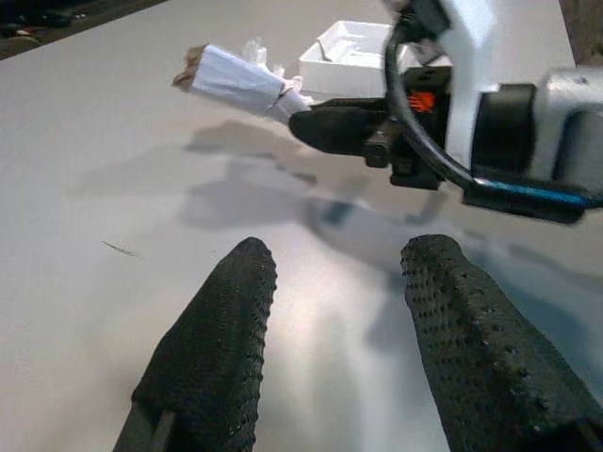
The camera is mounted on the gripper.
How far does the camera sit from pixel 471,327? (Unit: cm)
6.5 cm.
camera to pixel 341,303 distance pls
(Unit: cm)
19.9 cm.
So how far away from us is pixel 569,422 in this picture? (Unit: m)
0.053 m.
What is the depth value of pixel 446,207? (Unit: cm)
24.7 cm.
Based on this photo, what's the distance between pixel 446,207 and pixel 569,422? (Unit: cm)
20.5 cm.
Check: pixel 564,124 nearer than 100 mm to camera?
No.
